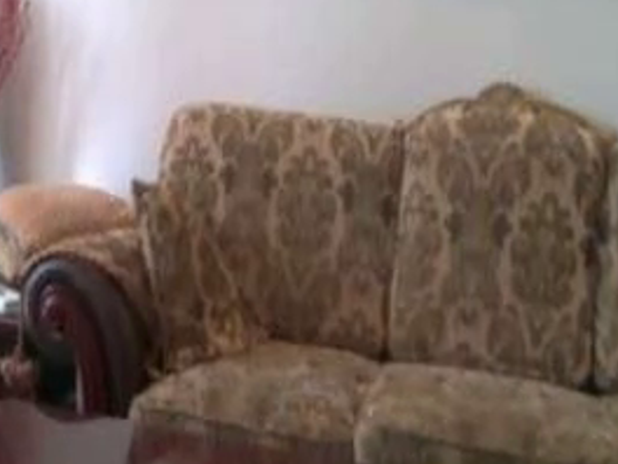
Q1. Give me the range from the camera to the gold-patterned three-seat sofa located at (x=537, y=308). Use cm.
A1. About 218.1 cm

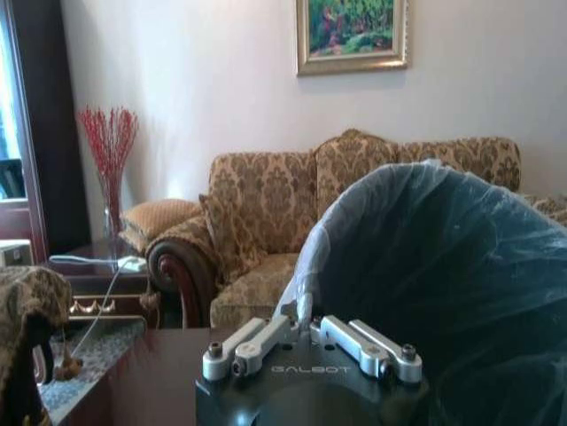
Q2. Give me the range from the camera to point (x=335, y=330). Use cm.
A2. About 19.0 cm

